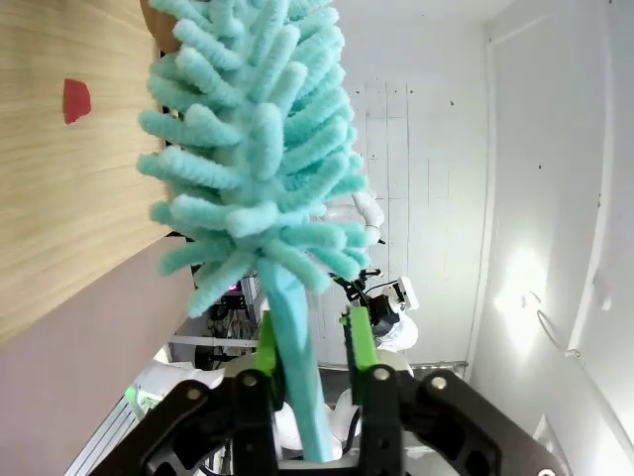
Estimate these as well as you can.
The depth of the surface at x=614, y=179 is 1.34 m.
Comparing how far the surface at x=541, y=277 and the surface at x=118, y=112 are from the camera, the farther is the surface at x=541, y=277.
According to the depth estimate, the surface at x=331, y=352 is 3.67 m from the camera.
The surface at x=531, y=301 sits 2.36 m from the camera.
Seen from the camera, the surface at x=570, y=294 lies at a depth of 1.81 m.
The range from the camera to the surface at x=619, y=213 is 1.33 m.
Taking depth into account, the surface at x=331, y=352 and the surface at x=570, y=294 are 2.48 m apart.
